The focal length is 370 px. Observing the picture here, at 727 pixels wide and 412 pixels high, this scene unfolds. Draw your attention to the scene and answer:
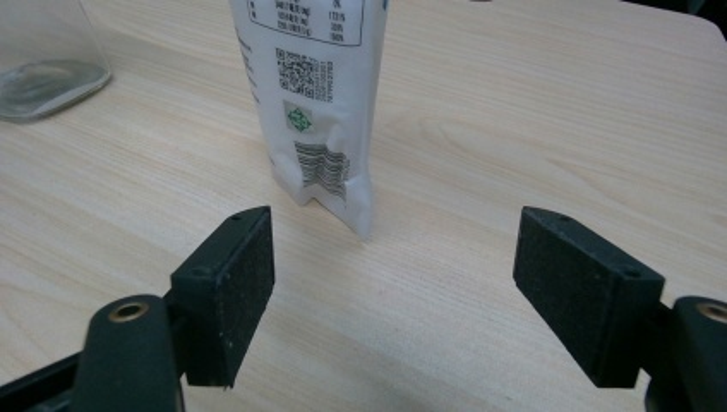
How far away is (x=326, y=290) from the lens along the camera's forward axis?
157 mm

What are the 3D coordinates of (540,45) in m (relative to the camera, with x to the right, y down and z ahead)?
(0.158, -0.141, 0.328)

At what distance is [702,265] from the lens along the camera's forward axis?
17.8cm

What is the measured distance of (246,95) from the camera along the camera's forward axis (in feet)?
0.809

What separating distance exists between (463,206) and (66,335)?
0.584ft

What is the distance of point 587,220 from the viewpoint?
0.631ft

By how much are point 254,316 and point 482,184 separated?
0.156 meters

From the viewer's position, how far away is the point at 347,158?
0.474ft

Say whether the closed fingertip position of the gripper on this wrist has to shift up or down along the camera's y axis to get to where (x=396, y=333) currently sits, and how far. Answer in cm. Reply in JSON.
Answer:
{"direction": "down", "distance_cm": 4.4}

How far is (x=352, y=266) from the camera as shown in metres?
0.165

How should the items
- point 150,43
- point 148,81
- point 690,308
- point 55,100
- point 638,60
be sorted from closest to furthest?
1. point 690,308
2. point 55,100
3. point 148,81
4. point 150,43
5. point 638,60

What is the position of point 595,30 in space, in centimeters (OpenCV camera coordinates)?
(22.7, -17.1, 36.0)

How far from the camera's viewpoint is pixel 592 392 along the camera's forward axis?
0.136 m

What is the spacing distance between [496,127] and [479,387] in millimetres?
162

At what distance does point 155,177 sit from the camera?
0.193 m

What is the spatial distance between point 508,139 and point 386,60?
0.116 meters

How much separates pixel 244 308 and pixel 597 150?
0.777 feet

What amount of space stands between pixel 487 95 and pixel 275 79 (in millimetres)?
184

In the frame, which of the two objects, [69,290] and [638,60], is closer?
[69,290]

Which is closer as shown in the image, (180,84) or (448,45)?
(180,84)

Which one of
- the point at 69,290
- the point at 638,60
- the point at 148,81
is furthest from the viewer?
the point at 638,60

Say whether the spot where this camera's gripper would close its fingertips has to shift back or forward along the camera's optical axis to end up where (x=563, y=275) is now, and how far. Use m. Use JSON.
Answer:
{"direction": "back", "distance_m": 0.033}

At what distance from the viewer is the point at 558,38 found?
339 mm

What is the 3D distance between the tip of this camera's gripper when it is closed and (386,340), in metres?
0.056

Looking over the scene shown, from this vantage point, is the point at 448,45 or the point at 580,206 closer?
the point at 580,206

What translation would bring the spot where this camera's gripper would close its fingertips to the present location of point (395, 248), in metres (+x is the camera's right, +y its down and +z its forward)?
(0.006, 0.013, 0.061)

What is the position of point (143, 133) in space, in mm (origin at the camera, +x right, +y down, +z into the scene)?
(-128, -42, 215)
